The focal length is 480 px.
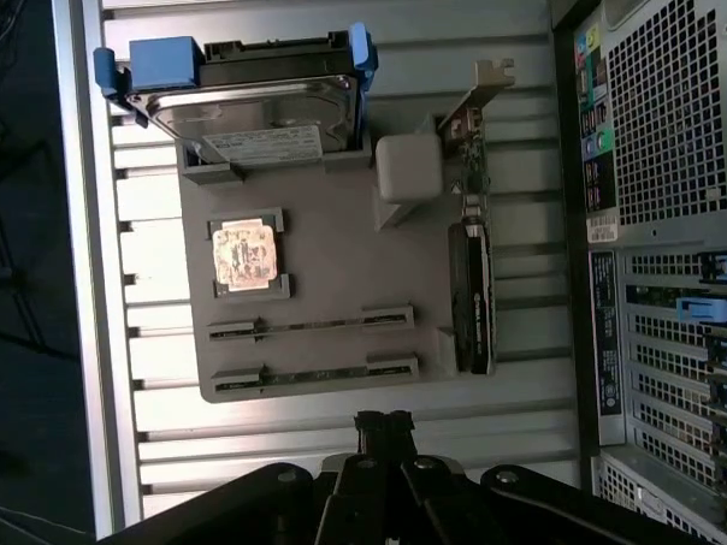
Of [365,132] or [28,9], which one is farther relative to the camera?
[28,9]

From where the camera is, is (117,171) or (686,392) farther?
(117,171)

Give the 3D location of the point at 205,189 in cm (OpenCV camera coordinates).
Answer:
(-11.5, -6.0, 34.2)

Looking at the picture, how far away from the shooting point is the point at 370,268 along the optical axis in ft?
1.133

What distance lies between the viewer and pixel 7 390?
1136mm

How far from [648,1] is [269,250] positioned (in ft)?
0.881

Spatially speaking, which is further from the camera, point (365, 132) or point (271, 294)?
point (271, 294)

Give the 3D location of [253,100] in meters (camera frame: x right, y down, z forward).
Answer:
(-0.048, -0.075, 0.205)

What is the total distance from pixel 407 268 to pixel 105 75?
223 millimetres

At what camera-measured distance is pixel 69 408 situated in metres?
1.136

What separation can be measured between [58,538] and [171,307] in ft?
3.927

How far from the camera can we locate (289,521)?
9.4 cm

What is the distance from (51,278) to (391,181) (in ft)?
3.910

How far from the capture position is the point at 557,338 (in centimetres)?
36.2

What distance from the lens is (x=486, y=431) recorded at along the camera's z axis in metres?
0.361

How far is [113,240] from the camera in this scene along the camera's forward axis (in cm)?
34.8

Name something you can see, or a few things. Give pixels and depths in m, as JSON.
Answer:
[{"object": "upright expansion card", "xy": [473, 279], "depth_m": 0.276}, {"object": "silver processor chip", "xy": [248, 254], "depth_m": 0.330}]

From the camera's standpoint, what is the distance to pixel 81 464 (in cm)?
114.2
